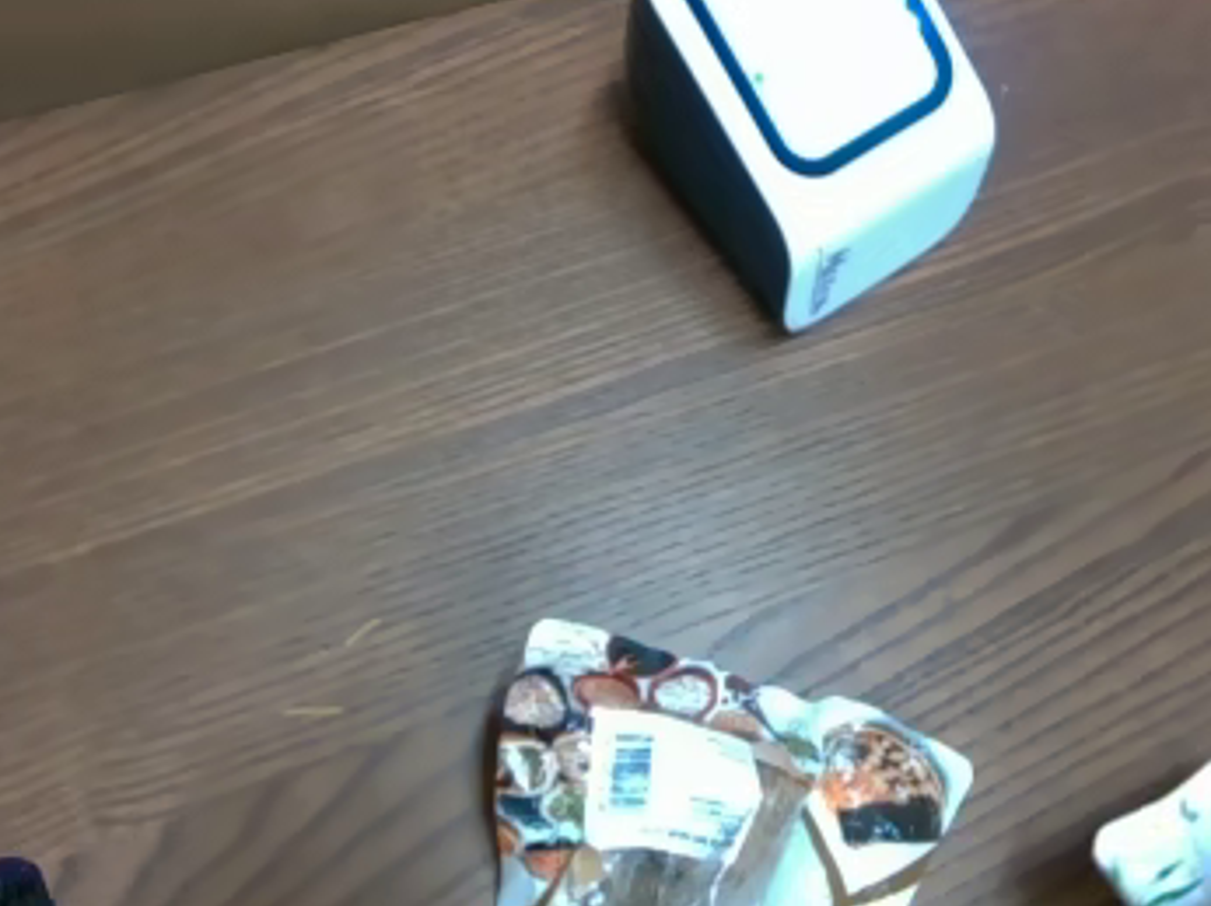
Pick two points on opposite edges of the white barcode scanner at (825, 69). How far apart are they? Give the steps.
Actual size ≈ 10.3 cm
Edge pixels: (660, 164), (936, 6)
Apparent size = √((936 - 660)² + (164 - 6)²) = 318 px
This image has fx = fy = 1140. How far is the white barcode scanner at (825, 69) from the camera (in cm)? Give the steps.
Distance from the camera = focal length · actual size / apparent size = 1140 · 10.3 / 318 = 36.9 cm
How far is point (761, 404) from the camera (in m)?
0.399
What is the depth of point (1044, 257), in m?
0.426
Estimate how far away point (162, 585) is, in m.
0.363
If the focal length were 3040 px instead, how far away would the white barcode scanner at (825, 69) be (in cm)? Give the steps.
Distance from the camera = focal length · actual size / apparent size = 3040 · 10.3 / 318 = 98.5 cm
